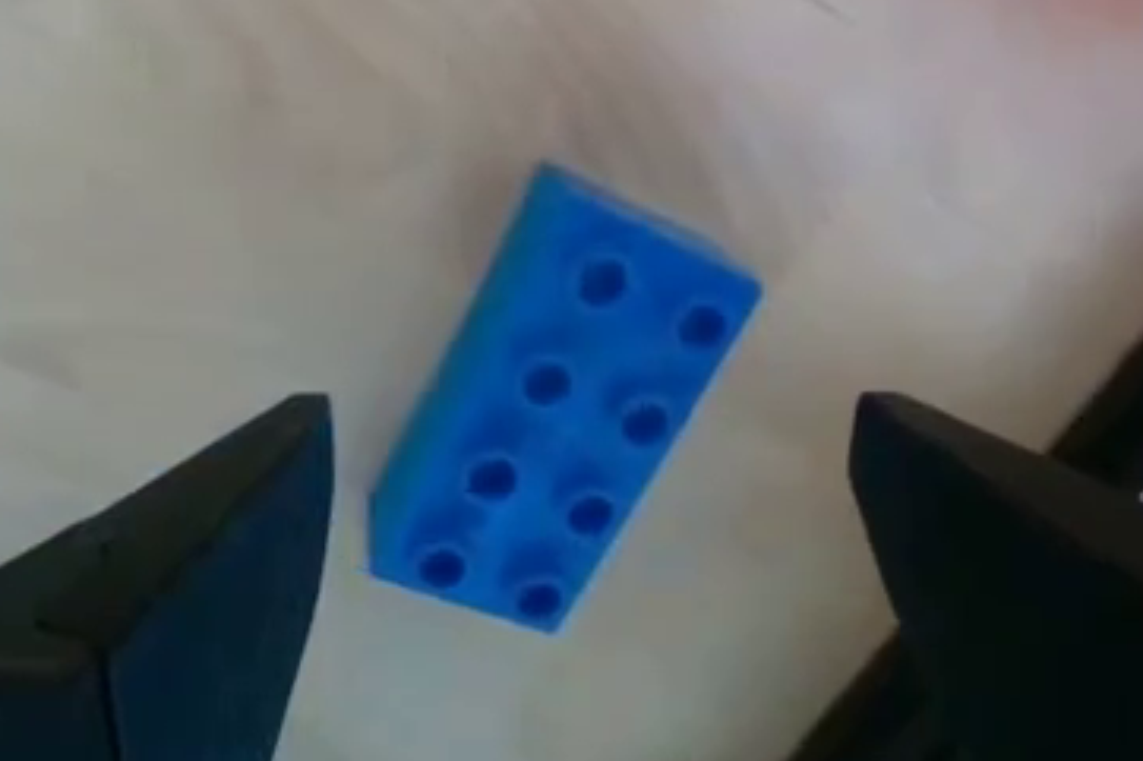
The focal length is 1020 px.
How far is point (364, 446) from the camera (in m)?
0.161
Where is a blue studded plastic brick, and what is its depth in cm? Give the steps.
Position in the image: (610, 301)
Edges: (458, 602), (655, 220)
Size in pixels = √((655 - 458)² + (602 - 220)²) = 430 px
Actual size ≈ 6.6 cm
Depth = focal length × actual size / size in pixels = 1020 × 6.6 / 430 = 15.7 cm
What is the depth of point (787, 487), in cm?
17.6
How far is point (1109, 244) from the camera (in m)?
0.168
